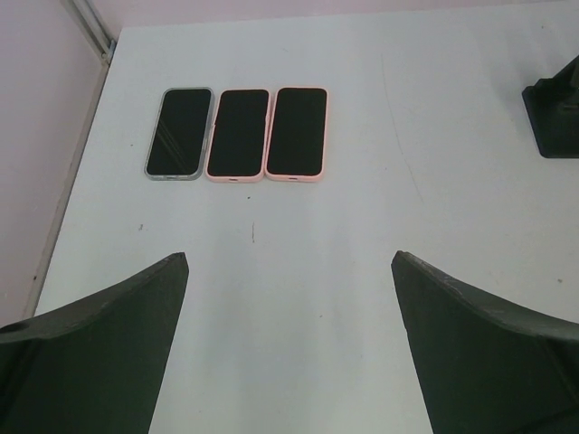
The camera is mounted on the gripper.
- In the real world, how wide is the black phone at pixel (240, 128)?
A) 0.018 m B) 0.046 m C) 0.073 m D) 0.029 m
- C
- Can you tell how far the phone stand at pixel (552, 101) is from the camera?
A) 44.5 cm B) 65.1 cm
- A
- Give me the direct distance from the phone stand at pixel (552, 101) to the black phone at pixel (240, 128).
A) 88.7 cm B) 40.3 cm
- B
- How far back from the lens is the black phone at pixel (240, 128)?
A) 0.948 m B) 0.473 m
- B
